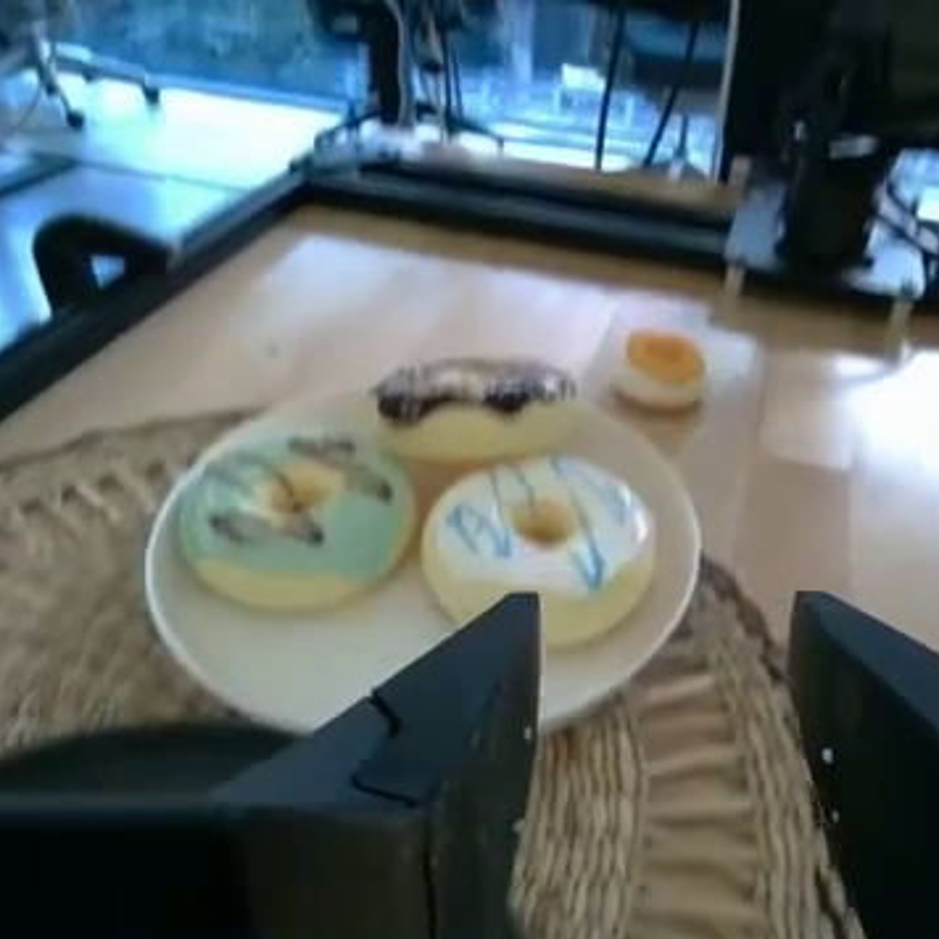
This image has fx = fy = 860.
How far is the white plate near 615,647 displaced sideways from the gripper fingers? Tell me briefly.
My estimate is 0.4 centimetres left.
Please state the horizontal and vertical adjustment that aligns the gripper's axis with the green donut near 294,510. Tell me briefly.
You'd move 12.0 centimetres left and 5.8 centimetres down.
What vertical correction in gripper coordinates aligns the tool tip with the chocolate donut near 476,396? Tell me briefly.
It's 2.2 centimetres down in the gripper's frame.
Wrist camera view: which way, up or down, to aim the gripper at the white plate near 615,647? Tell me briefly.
In the picture, down.
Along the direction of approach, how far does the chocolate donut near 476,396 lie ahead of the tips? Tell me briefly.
Estimated 20.9 centimetres.
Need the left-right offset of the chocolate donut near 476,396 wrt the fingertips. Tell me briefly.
It's 5.5 centimetres left.
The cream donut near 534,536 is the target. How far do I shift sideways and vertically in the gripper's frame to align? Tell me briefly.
Shift 3.2 centimetres left and 6.4 centimetres down.
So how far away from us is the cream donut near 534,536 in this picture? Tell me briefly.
Maybe 29.8 centimetres.
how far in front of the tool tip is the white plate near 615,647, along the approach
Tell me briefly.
Roughly 15.3 centimetres.
